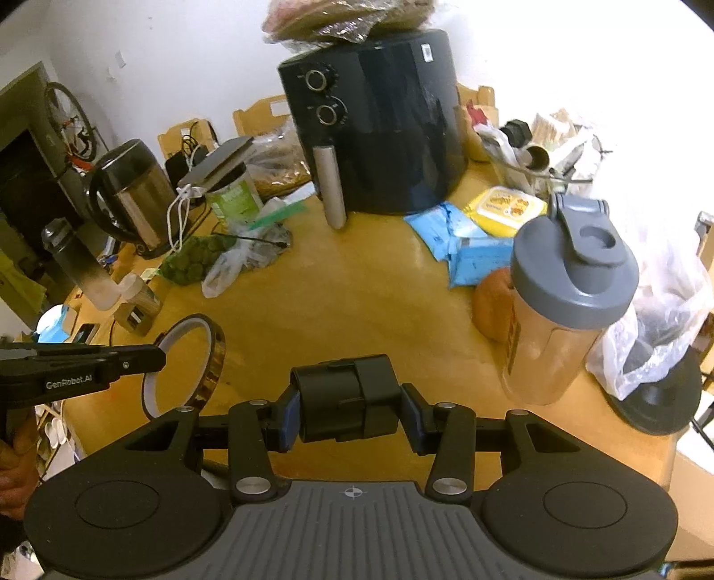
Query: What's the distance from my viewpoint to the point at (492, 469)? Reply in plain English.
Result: The distance from the camera to the point at (492, 469) is 25 centimetres.
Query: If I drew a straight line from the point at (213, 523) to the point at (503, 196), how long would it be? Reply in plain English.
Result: The Euclidean distance from the point at (213, 523) to the point at (503, 196) measures 50 centimetres.
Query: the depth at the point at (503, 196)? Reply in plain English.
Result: In camera coordinates, the point at (503, 196) has a depth of 43 centimetres.
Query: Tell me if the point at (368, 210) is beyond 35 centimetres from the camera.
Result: Yes
